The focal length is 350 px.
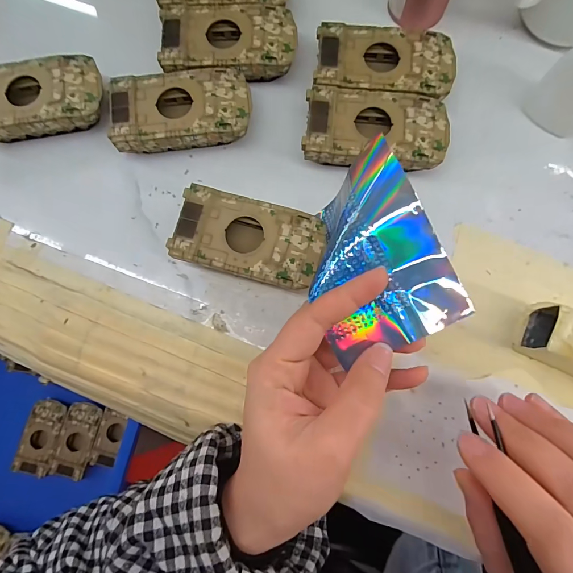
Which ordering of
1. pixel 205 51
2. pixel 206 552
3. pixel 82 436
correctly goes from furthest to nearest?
pixel 82 436, pixel 205 51, pixel 206 552

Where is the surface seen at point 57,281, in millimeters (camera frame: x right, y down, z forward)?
(-159, -4, 241)

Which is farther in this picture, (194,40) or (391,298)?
(194,40)

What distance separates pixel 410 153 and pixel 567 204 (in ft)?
0.405

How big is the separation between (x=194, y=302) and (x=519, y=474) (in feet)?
0.652

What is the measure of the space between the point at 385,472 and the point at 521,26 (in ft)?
1.134

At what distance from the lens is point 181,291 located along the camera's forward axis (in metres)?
0.241

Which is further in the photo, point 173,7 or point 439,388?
point 173,7

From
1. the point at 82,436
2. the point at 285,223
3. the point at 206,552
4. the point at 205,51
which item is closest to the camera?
the point at 206,552

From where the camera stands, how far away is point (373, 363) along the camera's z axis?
171 millimetres

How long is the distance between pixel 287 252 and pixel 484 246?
0.139 meters

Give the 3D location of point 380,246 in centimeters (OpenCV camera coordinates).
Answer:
(5.0, -2.1, 18.5)

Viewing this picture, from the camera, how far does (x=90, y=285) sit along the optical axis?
0.242 metres

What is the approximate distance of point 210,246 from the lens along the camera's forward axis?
0.222 metres

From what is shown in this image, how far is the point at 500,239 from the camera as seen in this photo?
0.798 ft

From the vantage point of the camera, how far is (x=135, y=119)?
0.237 m

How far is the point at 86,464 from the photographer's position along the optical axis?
18.75 inches

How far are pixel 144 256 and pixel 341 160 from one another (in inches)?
6.05

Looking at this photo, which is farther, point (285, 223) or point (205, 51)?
point (205, 51)

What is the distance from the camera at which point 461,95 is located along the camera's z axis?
266 mm

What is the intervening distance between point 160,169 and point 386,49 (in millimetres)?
185

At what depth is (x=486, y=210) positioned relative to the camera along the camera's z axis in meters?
0.249

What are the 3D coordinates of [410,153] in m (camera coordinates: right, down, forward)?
(0.083, -0.089, 0.230)
